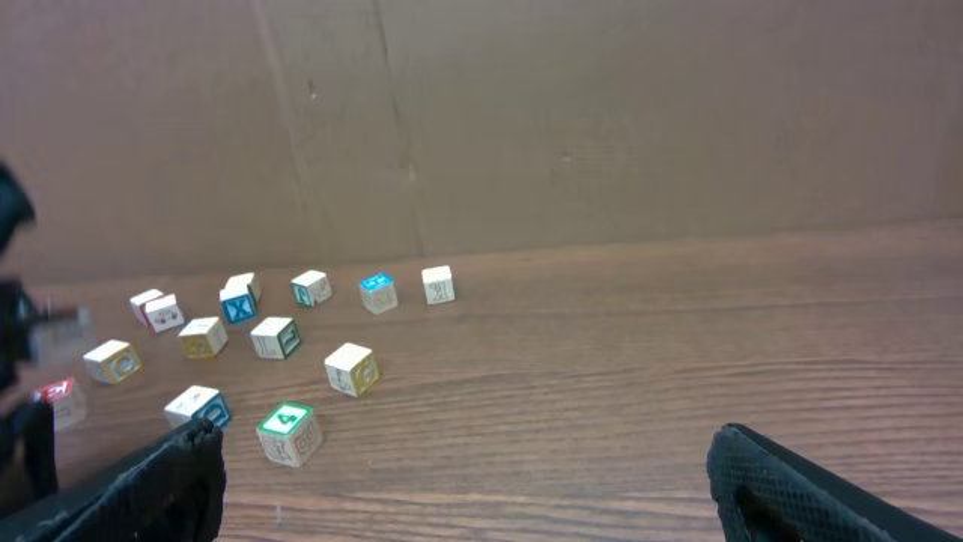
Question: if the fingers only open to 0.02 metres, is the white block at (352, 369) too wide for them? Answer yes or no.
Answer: Yes.

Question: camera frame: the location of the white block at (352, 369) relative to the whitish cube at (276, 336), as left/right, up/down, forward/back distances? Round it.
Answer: Right by 0.09 metres / down by 0.02 metres / back by 0.06 metres.

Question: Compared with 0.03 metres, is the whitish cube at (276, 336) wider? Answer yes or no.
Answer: Yes.

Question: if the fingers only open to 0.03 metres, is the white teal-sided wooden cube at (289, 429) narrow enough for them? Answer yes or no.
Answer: No.

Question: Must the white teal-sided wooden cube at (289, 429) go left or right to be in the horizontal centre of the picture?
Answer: Right.

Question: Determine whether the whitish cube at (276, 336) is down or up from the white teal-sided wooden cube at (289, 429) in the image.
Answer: Up.

